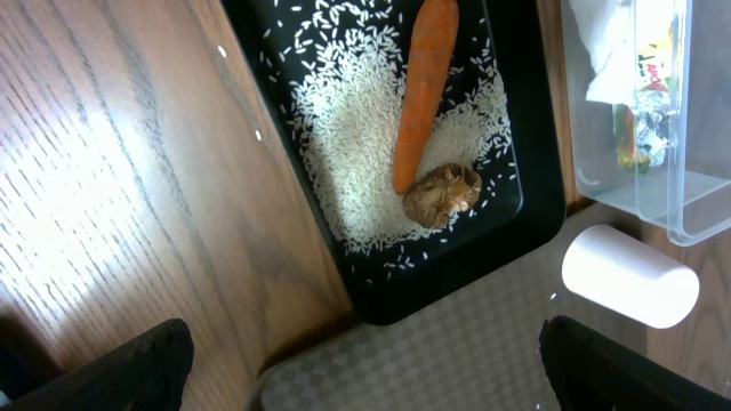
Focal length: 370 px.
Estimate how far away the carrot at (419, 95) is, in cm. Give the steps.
Actual size ≈ 2.3 cm
Edges: (406, 93), (439, 100)
Size in pixels = √((439 - 406)² + (100 - 93)²) = 34 px
Distance = focal length · actual size / size in pixels = 370 · 2.3 / 34 = 25.0 cm
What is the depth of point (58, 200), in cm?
22.4
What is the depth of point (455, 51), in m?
0.270
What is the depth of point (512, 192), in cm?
32.4
